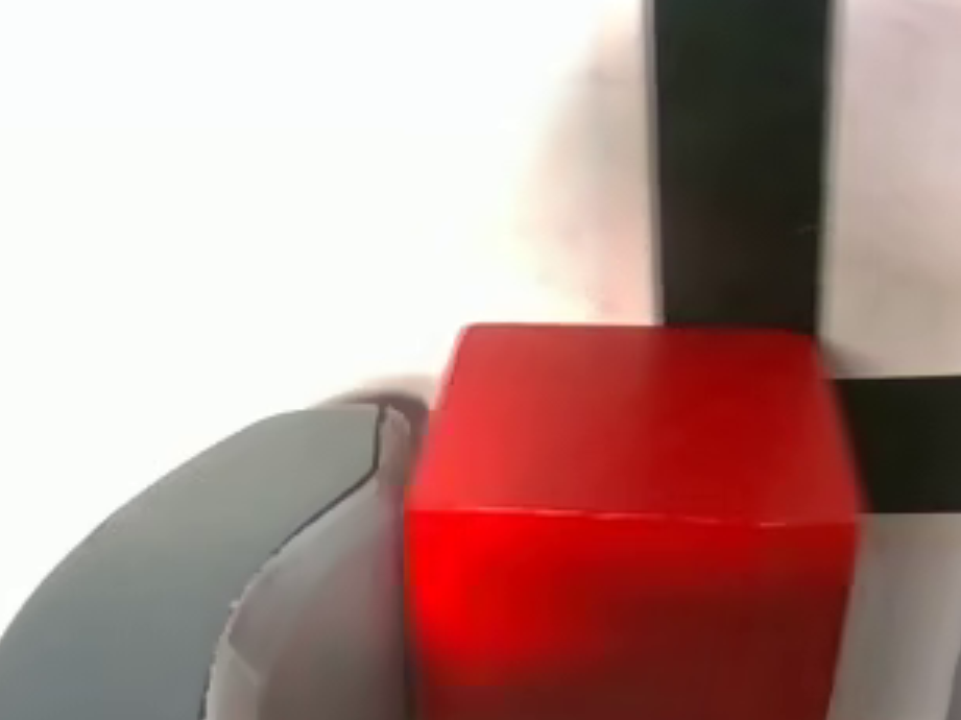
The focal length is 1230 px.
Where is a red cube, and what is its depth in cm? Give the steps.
Position in the image: (630, 518)
Edge pixels: (409, 555), (846, 595)
Size in the image = √((846 − 409)² + (595 − 555)²) = 439 px
Real size ≈ 3.8 cm
Distance from the camera = focal length × real size ÷ size in the image = 1230 × 3.8 ÷ 439 = 10.6 cm
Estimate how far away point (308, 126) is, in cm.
13.4
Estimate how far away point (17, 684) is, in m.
0.088
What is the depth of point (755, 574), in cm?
10.5
